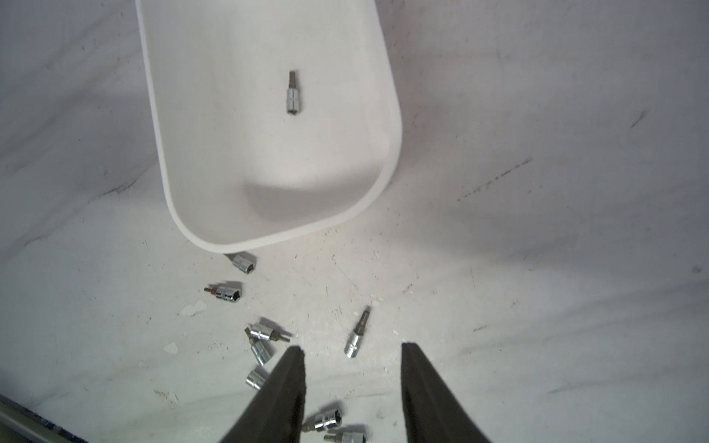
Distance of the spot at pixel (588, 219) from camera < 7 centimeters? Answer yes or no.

no

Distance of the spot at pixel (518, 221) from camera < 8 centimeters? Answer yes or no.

no

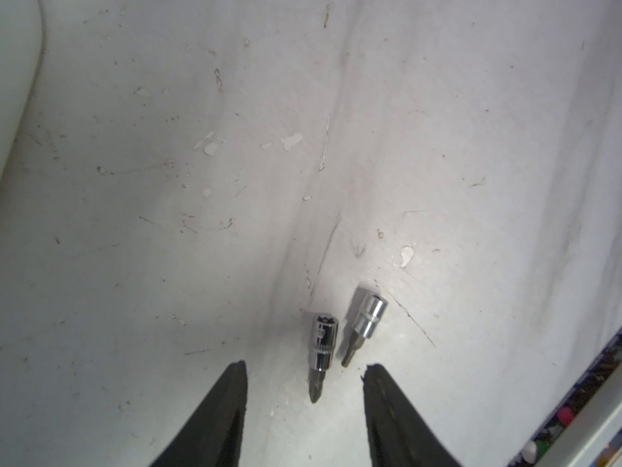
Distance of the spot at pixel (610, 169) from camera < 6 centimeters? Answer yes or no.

no

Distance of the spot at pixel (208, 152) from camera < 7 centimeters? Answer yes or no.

no

